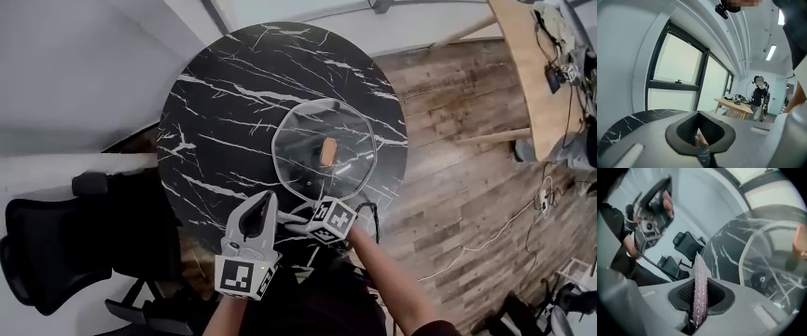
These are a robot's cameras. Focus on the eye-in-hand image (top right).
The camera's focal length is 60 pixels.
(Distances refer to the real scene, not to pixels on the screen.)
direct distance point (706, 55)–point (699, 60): 18.1 centimeters.
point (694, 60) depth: 105.6 centimeters.
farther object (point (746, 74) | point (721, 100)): Point (746, 74).
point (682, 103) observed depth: 104.1 centimeters.
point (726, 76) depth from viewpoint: 238.1 centimeters.
